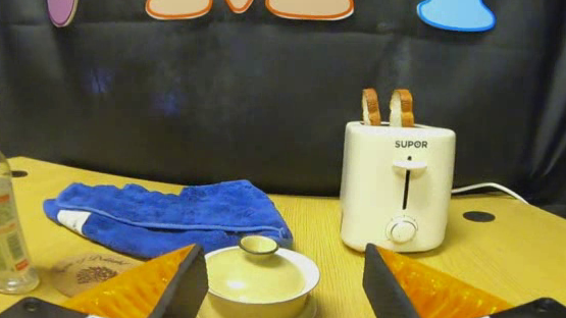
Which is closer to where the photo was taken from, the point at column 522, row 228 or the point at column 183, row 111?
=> the point at column 522, row 228
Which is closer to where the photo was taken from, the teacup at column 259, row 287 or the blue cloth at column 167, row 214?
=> the teacup
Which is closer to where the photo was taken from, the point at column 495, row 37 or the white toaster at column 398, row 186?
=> the white toaster at column 398, row 186
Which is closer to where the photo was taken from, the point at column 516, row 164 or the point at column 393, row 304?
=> the point at column 393, row 304
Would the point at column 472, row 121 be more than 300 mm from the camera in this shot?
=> yep
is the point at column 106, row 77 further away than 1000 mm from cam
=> nope
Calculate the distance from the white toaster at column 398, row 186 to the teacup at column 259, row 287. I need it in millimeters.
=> 202 mm
